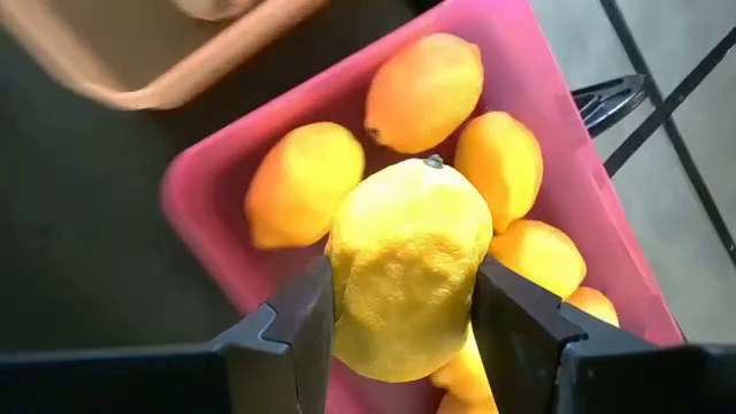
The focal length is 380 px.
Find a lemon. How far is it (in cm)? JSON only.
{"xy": [412, 229], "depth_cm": 9.3}
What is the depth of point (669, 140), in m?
1.561
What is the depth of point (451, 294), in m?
0.095
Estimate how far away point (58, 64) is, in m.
0.175
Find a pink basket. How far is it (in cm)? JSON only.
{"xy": [211, 171], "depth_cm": 18.6}
